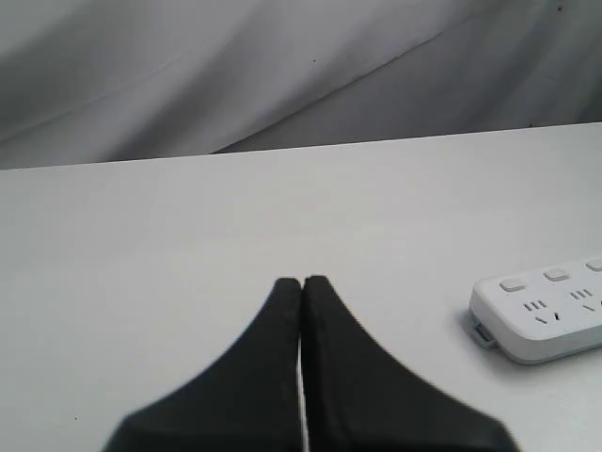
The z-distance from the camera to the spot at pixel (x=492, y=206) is 51 cm.
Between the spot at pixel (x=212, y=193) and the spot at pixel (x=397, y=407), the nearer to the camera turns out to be the spot at pixel (x=397, y=407).
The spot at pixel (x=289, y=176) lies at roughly 60 cm from the camera.
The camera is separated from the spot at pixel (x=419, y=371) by 33 cm.
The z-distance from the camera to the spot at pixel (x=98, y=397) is 32 cm.
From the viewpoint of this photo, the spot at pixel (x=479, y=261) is 43 cm away.
